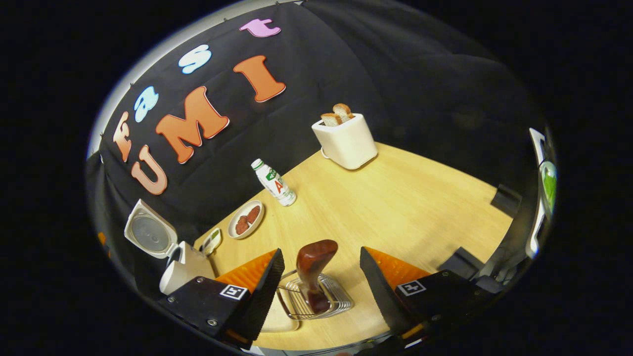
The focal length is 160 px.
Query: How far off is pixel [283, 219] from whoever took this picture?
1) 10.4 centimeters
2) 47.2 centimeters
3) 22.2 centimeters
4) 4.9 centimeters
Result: 2
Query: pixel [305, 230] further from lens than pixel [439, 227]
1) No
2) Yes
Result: 2
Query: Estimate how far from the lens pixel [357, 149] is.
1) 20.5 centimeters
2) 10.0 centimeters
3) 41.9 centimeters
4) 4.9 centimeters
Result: 3
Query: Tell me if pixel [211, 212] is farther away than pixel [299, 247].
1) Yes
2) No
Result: 1
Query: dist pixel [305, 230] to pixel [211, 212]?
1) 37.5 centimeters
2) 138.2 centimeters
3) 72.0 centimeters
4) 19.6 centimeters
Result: 3
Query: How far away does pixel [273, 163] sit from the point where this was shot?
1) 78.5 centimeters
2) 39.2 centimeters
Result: 1
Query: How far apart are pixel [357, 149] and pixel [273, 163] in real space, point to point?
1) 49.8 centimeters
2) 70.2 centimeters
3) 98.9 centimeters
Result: 1
